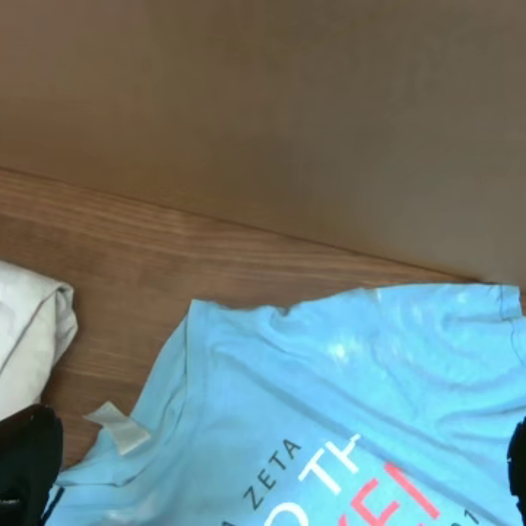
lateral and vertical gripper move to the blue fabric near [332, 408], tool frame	right: 37 mm; down: 215 mm
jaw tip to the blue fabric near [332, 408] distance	323 mm
